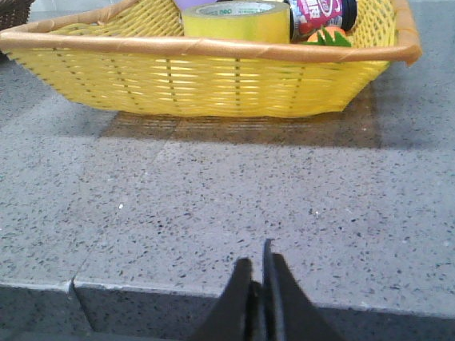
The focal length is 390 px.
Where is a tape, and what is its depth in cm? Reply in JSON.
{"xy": [260, 21], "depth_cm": 36.9}
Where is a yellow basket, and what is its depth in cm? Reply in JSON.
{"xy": [123, 57], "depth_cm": 26.4}
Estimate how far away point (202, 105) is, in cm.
29.6
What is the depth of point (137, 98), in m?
0.30
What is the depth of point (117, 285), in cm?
18.7
